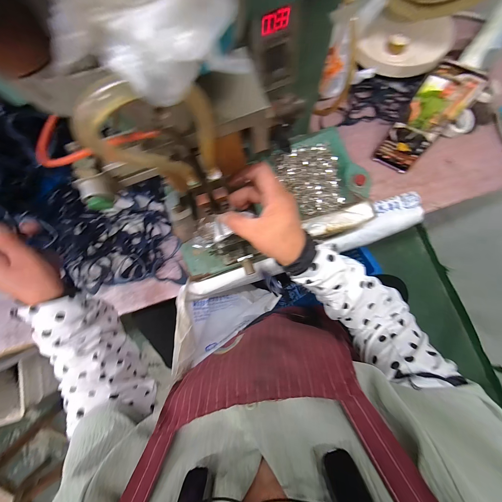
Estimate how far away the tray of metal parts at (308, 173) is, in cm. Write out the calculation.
Edge pixels: (295, 138), (343, 207)
True size ~ 15.4 cm
Apparent size = sqrt((343 - 295)**2 + (207 - 138)**2) = 84 px
Focal length ~ 210 px
Distance from the camera = focal length * true size / apparent size = 210 * 15.4 / 84 = 38.5 cm
